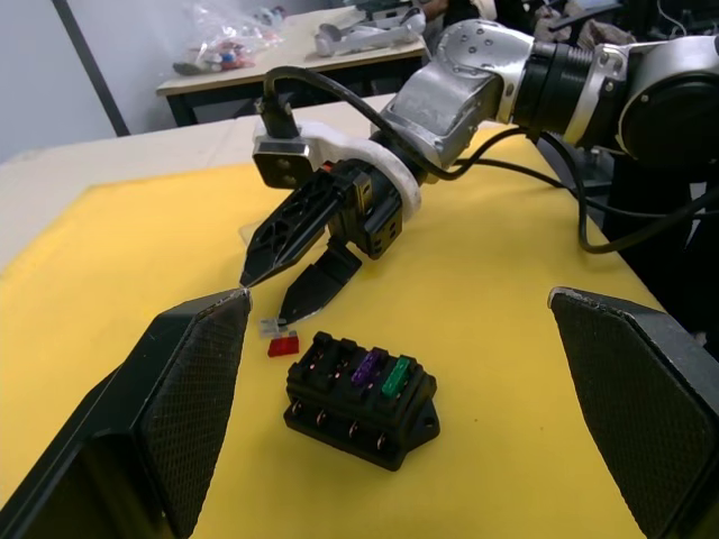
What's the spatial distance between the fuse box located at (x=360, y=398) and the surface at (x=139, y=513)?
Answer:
approximately 141mm
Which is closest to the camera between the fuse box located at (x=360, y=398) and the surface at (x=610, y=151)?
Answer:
the fuse box located at (x=360, y=398)
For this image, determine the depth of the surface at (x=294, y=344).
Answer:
approximately 263mm
